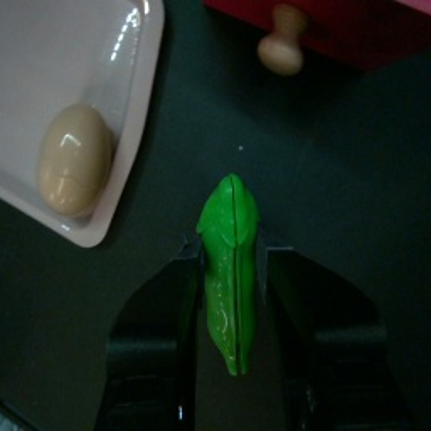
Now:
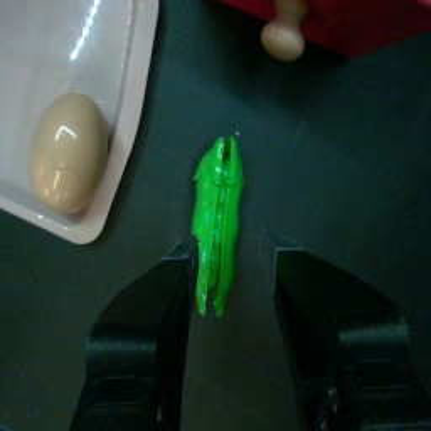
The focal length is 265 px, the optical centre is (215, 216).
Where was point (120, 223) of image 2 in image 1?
[124, 230]
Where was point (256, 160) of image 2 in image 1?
[259, 175]
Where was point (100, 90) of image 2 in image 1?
[108, 101]
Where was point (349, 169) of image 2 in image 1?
[358, 189]
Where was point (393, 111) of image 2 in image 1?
[409, 129]
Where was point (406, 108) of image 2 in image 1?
[425, 126]
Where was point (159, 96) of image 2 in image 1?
[163, 108]
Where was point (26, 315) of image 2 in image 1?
[36, 312]
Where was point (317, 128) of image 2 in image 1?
[324, 145]
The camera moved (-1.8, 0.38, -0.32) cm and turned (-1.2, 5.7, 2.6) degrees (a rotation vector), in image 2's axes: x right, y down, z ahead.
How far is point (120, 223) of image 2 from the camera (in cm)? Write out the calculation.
In image 1: (124, 230)
Lens distortion: small
Without the rotation = (124, 230) rotated by (1.2, -5.7, -2.6) degrees = (94, 230)
Parallax in x = 94 - 120 = -26 px
Pixels from centre = 94 - 215 = -121 px
Depth = (focal length · move right - pixels from centre · move ahead) / parallax = (265 · (-1.8) - (-121) · (-0.32)) / (-26) = (-477 - 38.72) / (-26) = -515.72 / (-26) = 19.8 cm
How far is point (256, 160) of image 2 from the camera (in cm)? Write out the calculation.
In image 1: (259, 175)
Lens distortion: small, but non-square pixels can throw off triangulation
Depth by eye ≈ 18.8 cm
